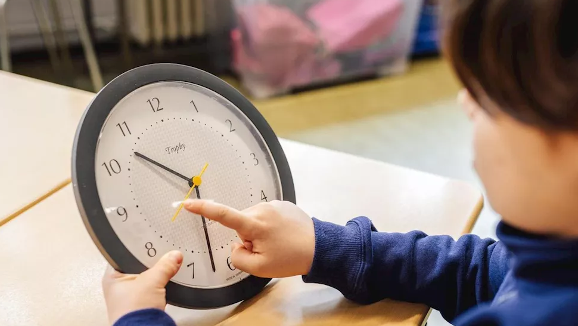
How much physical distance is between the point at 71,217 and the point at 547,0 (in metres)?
0.63

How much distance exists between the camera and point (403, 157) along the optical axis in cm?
230

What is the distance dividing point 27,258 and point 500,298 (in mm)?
512

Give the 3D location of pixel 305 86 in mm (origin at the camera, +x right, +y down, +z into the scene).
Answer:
(74, -345, 2848)

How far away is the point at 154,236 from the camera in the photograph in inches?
24.4

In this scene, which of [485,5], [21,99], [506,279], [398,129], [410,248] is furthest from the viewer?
[398,129]

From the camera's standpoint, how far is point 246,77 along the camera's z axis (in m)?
2.75

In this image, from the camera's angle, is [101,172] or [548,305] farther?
[101,172]

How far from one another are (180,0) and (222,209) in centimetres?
238

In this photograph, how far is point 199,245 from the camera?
65 centimetres

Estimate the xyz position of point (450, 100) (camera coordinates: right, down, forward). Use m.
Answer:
(0.72, -0.28, 2.82)

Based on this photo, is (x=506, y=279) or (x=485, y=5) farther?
(x=506, y=279)

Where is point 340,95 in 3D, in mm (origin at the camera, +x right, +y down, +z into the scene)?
(228, -300, 2801)

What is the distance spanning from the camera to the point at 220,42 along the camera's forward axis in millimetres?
2884

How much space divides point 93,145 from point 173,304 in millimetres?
169

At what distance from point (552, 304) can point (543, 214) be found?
0.21 feet

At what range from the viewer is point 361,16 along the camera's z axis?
107 inches

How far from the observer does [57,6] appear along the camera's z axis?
2703 millimetres

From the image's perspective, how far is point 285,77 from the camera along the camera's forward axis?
271 cm

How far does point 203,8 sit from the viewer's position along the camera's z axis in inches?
115

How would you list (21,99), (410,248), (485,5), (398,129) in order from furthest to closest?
1. (398,129)
2. (21,99)
3. (410,248)
4. (485,5)

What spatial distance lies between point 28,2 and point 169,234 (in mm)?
2535

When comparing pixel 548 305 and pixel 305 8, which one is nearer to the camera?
pixel 548 305
